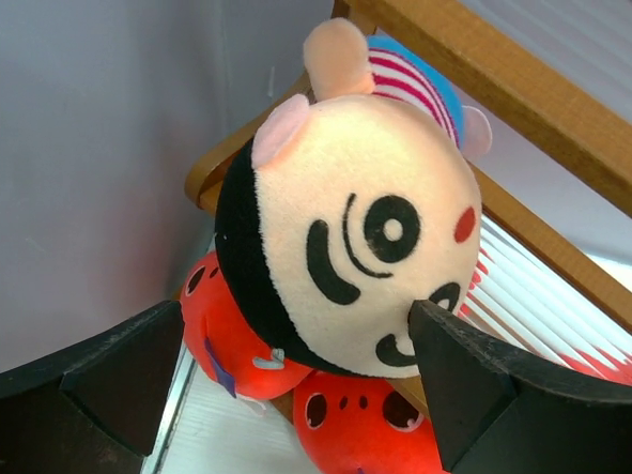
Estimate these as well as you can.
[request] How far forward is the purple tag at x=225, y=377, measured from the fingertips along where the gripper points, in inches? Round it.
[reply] 1 in.
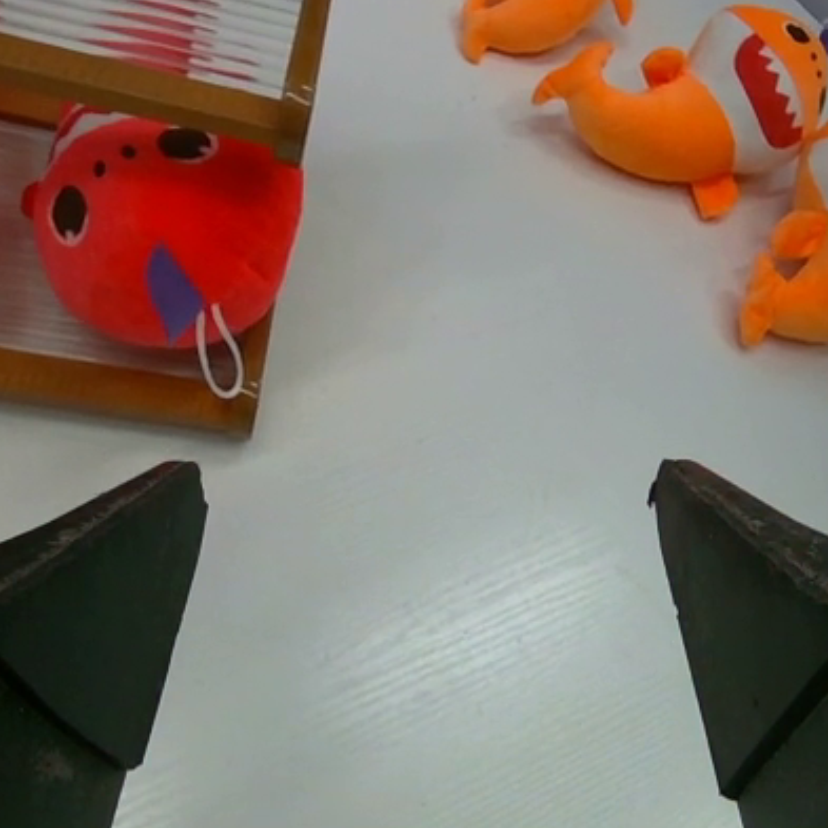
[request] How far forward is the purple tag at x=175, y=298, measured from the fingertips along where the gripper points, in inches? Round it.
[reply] 6 in.
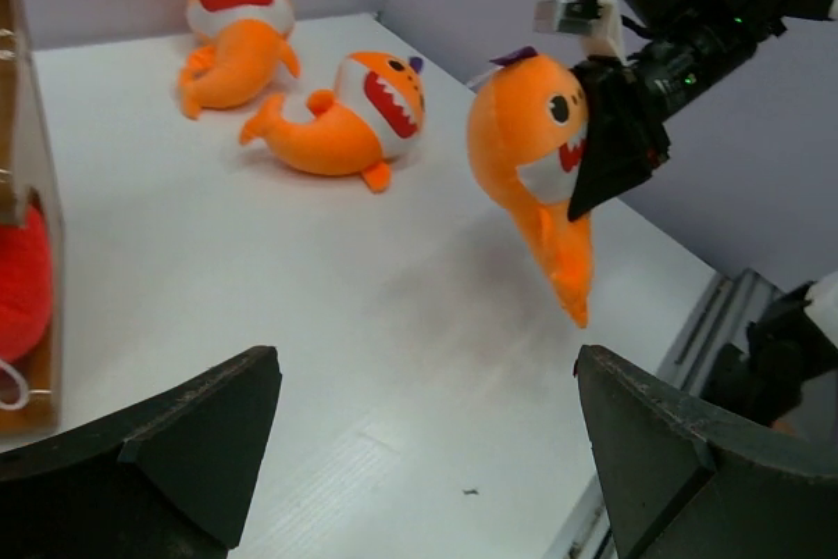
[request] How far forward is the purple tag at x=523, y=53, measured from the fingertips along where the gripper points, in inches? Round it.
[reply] 13 in.
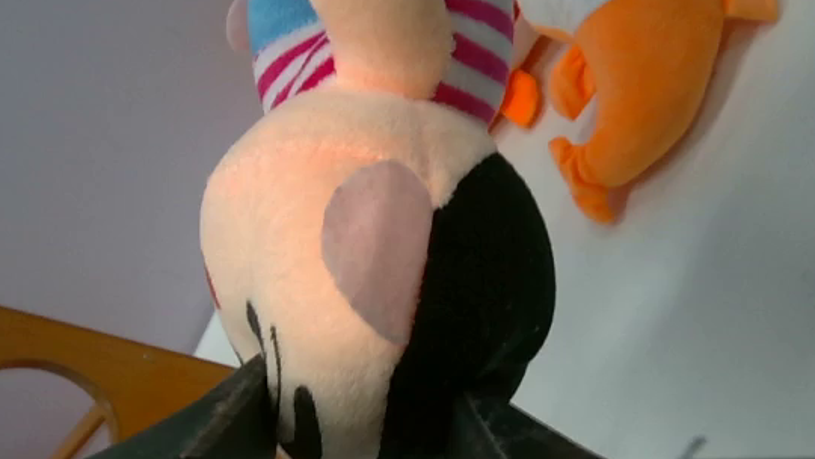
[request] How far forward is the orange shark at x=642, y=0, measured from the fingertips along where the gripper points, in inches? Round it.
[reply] 9 in.
